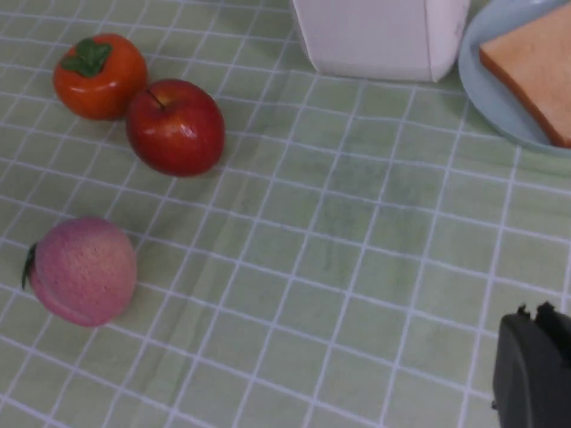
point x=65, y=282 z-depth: 40.5 cm
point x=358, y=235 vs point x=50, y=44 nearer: point x=358, y=235
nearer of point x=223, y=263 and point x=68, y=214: point x=223, y=263
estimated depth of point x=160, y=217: 49.5 cm
